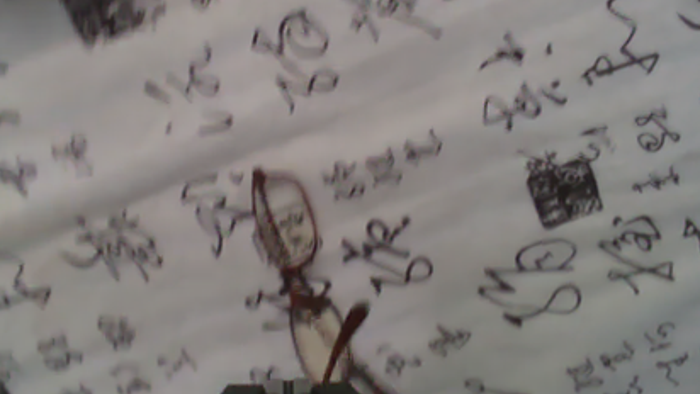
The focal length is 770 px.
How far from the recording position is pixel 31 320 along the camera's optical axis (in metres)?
0.373

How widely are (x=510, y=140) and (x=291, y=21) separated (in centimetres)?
11.6

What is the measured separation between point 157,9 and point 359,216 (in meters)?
0.134

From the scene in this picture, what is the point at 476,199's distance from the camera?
372mm

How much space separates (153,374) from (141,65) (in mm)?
156

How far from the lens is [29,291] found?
14.51 inches

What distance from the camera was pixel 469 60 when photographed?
0.353 m

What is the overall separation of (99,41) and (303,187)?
11.4 cm

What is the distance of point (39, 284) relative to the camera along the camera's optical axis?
36.8 cm

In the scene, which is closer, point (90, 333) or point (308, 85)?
point (308, 85)

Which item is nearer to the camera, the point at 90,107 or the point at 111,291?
the point at 90,107

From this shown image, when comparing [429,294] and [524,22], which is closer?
[524,22]

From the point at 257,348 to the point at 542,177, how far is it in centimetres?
16.3

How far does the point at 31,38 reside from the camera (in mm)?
335

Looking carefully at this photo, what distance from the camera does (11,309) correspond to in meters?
0.370

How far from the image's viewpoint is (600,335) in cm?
39.7

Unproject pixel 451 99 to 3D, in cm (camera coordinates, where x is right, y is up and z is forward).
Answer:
(4.7, 4.5, 35.7)

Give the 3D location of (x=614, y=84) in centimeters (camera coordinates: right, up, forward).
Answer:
(12.1, 5.2, 36.1)

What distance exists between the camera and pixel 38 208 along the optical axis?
357 millimetres

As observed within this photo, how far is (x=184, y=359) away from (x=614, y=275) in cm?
21.8

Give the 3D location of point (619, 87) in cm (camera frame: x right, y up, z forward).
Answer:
(12.3, 5.0, 36.2)
